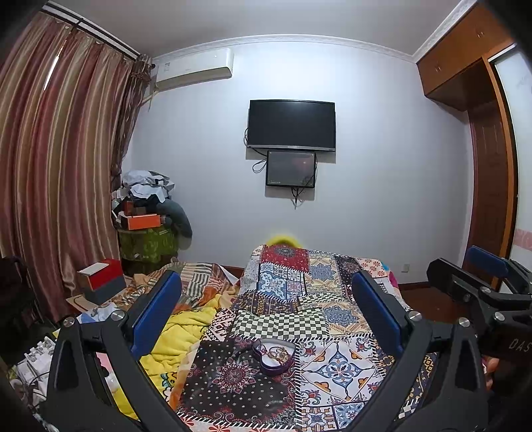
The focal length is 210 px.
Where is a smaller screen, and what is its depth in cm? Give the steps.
Location: (291, 168)
Opposite edges: (265, 168), (316, 170)
Apparent size = √((316 - 265)² + (170 - 168)²) = 51 px
True size ≈ 40.7 cm
Distance = focal length × true size / apparent size = 210 × 40.7 / 51 = 167.6 cm
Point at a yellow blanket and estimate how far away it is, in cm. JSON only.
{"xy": [179, 335], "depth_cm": 47.7}
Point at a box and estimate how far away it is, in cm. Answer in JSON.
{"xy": [274, 356], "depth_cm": 37.6}
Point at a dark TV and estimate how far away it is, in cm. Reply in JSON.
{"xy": [292, 124], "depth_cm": 155.9}
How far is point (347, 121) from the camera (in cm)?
155.3
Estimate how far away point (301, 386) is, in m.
0.300
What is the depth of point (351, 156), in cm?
159.1
